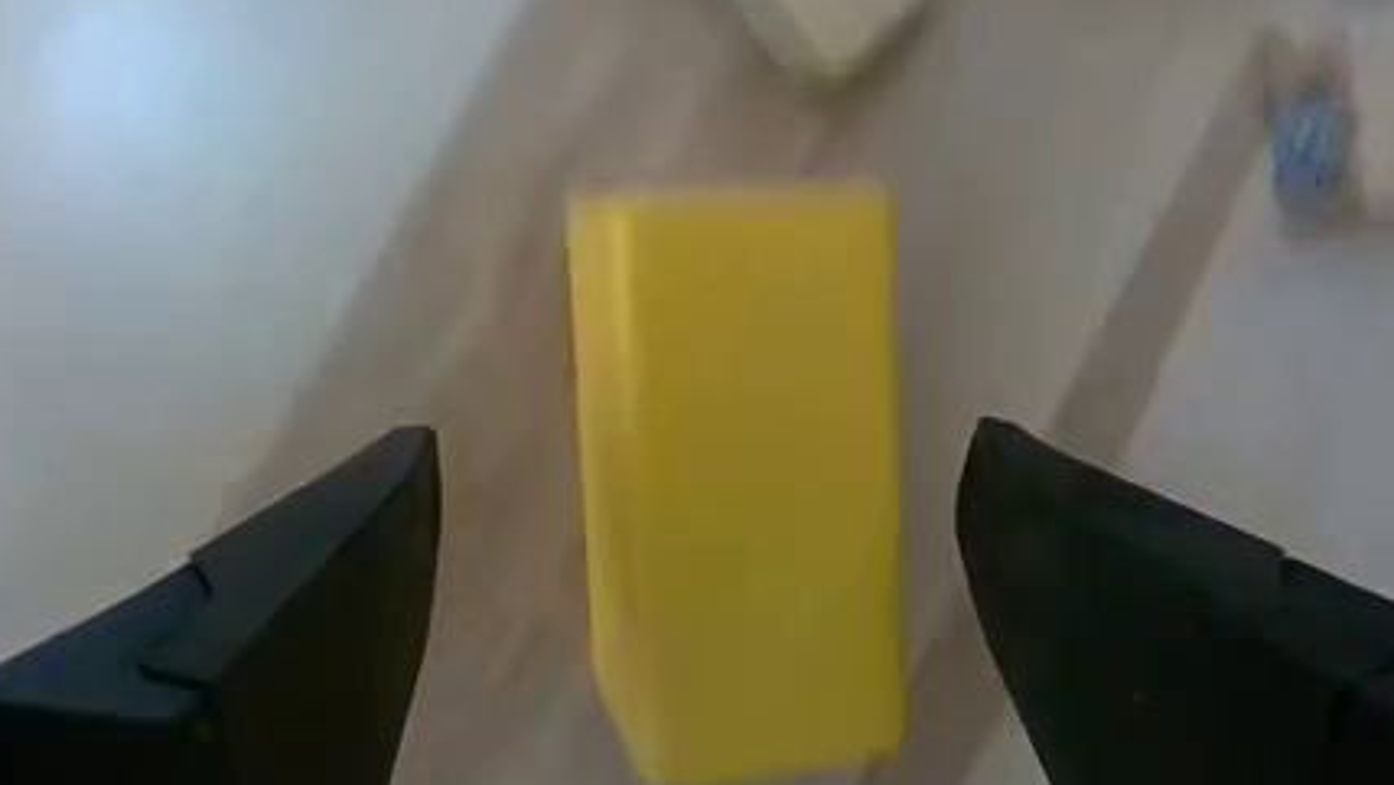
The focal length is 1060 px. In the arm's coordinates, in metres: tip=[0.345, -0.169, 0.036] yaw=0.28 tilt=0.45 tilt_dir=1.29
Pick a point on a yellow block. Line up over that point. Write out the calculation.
Yellow block: at (734, 353)
Spot straight below the gripper: (693, 480)
Offset right in the picture ≈ 0.001 m
Offset up in the picture ≈ 0.013 m
Picture right, in the arm's axes = (cos(yaw), sin(yaw)) = (cos(0.28), sin(0.28)) = (0.961, 0.276)
Picture up, in the arm's axes = (-sin(yaw), cos(yaw)) = (-0.276, 0.961)
Move = offset right · picture right + offset up · picture up = 0.001 · (0.961, 0.276) + 0.013 · (-0.276, 0.961) = (-0.003, 0.013) m
New position = tip + move = (0.345, -0.169) + (-0.003, 0.013) = (0.342, -0.156) m
Length of the move = √((-0.003)² + 0.013²) = 0.013 m
Lined up before moving (within 0.02 m)? 0.013 < 0.02, so yes
